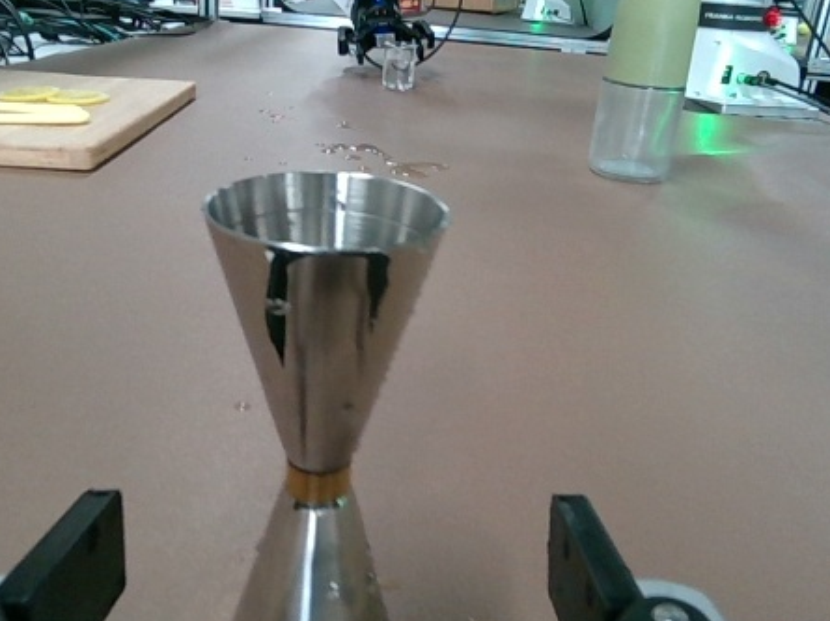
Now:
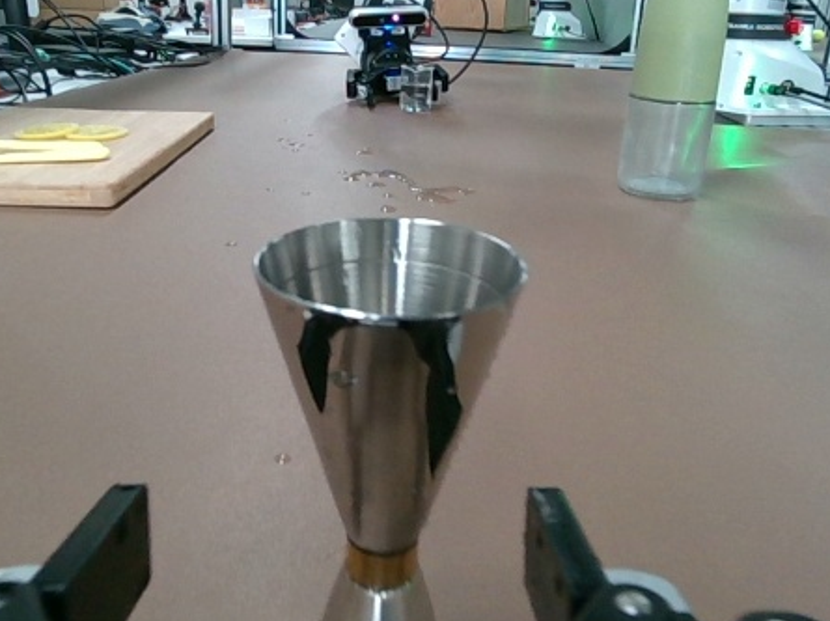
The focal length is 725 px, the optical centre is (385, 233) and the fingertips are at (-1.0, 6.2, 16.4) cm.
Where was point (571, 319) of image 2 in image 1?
[531, 291]
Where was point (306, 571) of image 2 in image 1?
[258, 504]
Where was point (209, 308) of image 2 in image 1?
[181, 268]
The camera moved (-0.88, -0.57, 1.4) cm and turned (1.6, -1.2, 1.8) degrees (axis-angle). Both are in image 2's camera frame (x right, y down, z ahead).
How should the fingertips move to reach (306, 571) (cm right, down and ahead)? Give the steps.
Match in image 1: (258, 504)
Lens distortion: small
Corrected for the turn = (258, 504) rotated by (-1.6, 1.2, -1.8) degrees = (281, 530)
Parallax in y = 530 - 571 = -41 px
Pixels from centre = 530 - 233 = 297 px
Depth = (focal length * move down - pixels from centre * move ahead) / parallax = (725 * (-0.57) - 297 * 1.4) / (-41) = (-413.25 - 415.8) / (-41) = -829.05 / (-41) = 20.2 cm
Right of the camera = (x - centre x) * depth / focal length = (306 - 385) * 20.2 / 725 = -2.2 cm
Down from the camera = (y - centre y) * depth / focal length = (571 - 233) * 20.2 / 725 = 9.4 cm
Offset = (right, down, depth) - fingertips = (-2.2, 9.4, 20.2) - (-1.0, 6.2, 16.4) = (-1.2, 3.2, 3.8) cm
Between the fingers? no
